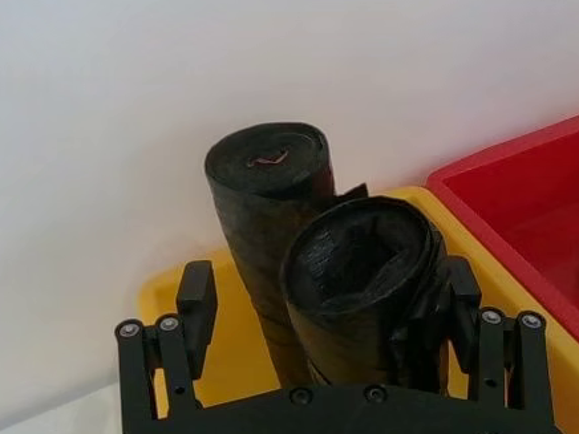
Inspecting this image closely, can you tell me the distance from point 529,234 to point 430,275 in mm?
256

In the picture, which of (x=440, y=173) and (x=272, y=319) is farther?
(x=440, y=173)

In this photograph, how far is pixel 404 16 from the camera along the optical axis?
0.916 ft

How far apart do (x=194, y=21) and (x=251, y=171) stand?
0.093 meters

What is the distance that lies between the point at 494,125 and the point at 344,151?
4.42 inches

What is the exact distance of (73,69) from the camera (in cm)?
23.4

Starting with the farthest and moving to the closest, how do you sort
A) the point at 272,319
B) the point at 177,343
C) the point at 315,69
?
the point at 315,69 → the point at 272,319 → the point at 177,343

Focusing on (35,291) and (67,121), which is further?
(35,291)

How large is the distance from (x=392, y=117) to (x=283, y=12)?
0.094 meters

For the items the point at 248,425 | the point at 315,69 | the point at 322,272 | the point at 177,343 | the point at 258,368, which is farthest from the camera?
the point at 258,368

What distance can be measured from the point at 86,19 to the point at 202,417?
185 mm

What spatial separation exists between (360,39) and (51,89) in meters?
0.154

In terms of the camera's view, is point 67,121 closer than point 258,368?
Yes

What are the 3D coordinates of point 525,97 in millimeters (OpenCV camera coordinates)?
(157, -80, 342)

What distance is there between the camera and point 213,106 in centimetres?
26.7

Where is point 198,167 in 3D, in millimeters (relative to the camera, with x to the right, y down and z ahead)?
(-48, -26, 281)

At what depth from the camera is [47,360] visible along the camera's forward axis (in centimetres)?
31.1

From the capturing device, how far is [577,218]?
14.74 inches

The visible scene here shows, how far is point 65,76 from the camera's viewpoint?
23.5 cm

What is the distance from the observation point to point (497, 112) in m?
0.339

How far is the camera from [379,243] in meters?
0.168

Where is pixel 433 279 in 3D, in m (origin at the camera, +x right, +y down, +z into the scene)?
(0.042, 0.018, 0.151)

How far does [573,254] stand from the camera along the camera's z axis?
0.352 m
